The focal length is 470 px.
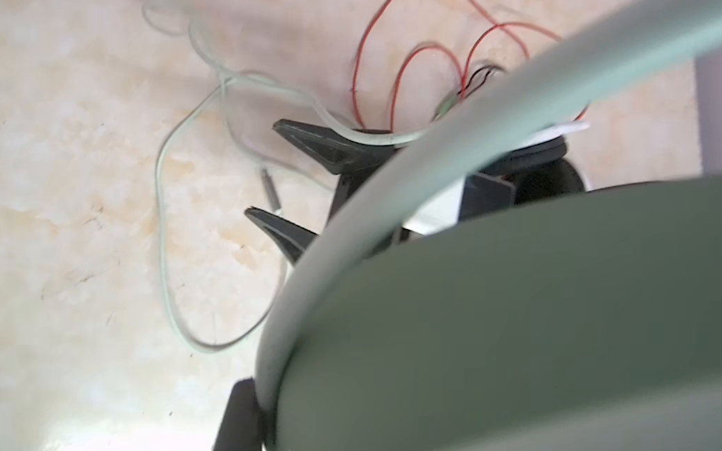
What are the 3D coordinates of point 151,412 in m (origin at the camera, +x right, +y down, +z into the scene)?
(-0.189, 0.154, 0.420)

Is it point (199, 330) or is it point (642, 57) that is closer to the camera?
point (642, 57)

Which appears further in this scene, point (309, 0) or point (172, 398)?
point (309, 0)

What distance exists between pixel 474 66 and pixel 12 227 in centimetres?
54.1

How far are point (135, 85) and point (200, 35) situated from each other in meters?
0.084

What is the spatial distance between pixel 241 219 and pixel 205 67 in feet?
0.496

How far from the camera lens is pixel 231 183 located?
45.8cm

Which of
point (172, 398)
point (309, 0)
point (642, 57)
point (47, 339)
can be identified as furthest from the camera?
point (309, 0)

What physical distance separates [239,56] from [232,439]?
44.4 centimetres

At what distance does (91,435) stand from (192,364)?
0.097m

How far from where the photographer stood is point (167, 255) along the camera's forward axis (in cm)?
42.7

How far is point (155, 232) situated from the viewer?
422mm

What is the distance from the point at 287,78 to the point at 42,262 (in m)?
0.292

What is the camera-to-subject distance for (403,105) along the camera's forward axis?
0.558 meters

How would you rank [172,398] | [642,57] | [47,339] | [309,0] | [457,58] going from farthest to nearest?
1. [457,58]
2. [309,0]
3. [172,398]
4. [47,339]
5. [642,57]

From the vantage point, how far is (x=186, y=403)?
0.435 m

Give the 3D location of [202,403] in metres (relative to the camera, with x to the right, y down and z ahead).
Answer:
(-0.149, 0.150, 0.442)

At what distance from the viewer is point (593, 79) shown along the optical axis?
0.059 meters

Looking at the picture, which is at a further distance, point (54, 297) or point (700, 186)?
point (54, 297)

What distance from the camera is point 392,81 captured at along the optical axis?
0.553 meters

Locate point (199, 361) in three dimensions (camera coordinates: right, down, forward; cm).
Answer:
(-15.3, 11.7, 44.1)

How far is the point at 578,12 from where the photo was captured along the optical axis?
0.703m

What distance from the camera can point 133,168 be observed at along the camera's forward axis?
41.2 cm
